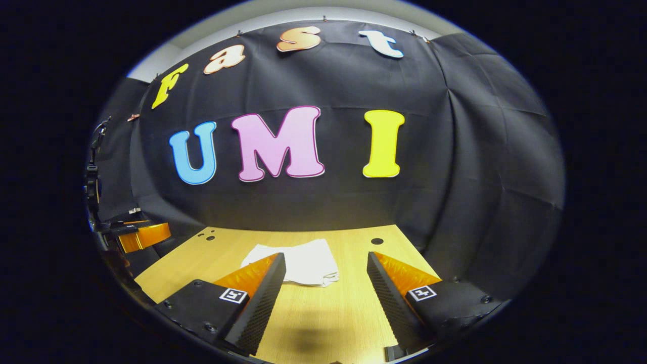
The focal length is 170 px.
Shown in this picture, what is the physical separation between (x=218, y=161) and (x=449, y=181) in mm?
1047

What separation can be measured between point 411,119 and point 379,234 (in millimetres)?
588

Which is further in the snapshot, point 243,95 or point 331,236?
point 331,236

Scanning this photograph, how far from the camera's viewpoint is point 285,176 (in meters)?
0.632

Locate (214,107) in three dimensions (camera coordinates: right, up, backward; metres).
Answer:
(-0.472, 0.381, -0.492)

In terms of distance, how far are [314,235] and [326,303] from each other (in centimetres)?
40.9

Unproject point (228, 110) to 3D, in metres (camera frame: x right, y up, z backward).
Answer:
(-0.391, 0.348, -0.509)

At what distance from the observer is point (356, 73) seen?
472mm

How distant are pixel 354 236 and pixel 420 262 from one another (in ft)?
1.092

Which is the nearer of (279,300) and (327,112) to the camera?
(279,300)

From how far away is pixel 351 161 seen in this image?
61.4cm

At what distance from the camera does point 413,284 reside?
77 mm

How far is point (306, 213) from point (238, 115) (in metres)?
0.558

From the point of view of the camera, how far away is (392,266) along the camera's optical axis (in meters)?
0.108

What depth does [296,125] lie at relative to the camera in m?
0.551

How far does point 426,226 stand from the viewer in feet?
2.240

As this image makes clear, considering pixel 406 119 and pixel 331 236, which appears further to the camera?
pixel 331 236

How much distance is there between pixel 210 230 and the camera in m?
0.750

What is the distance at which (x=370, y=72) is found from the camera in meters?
0.467

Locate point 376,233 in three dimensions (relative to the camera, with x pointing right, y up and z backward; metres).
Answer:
(0.244, -0.252, -0.694)

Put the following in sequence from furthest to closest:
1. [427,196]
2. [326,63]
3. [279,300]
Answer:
[427,196] > [326,63] > [279,300]

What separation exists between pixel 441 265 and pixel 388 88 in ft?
3.165

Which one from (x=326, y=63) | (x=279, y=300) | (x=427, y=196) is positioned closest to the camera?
(x=279, y=300)
